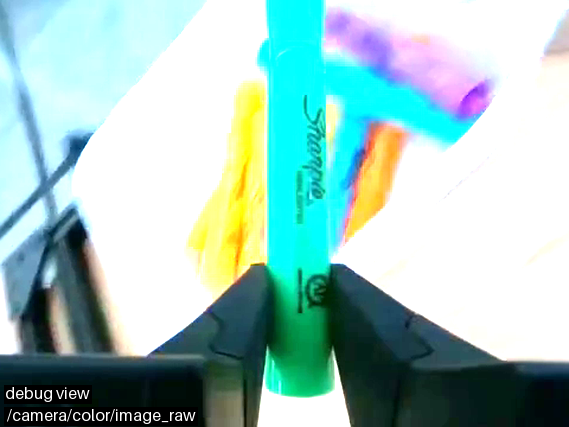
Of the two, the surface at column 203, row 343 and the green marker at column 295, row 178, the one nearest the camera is the surface at column 203, row 343.
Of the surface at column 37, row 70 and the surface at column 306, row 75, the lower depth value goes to the surface at column 306, row 75.
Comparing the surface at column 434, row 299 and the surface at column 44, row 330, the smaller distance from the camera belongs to the surface at column 434, row 299.
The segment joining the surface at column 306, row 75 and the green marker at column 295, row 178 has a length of 3.2 cm.
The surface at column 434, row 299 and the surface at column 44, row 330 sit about 30.0 cm from each other.
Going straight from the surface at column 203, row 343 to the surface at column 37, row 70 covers 249.3 cm.
